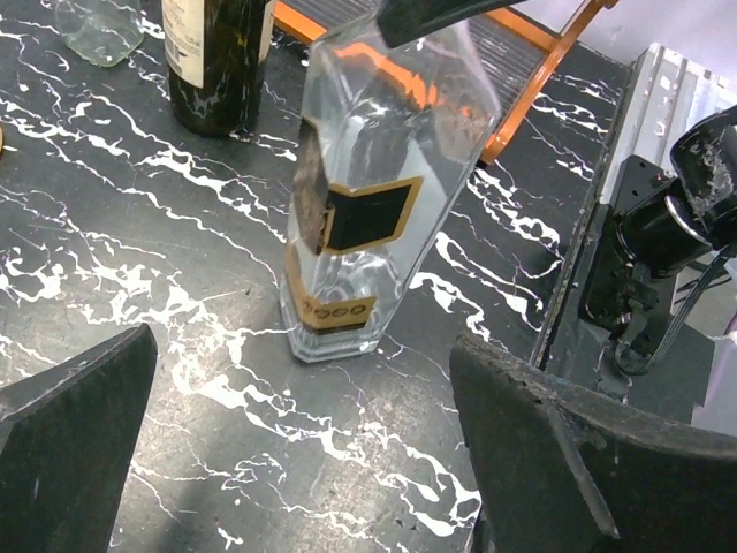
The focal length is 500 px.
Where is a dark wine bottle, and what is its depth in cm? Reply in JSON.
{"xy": [219, 29], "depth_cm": 31.0}
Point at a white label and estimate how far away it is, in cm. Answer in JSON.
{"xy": [174, 40], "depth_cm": 33.0}
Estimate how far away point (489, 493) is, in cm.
11.9
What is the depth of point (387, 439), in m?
0.33
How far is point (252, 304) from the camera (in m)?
0.35
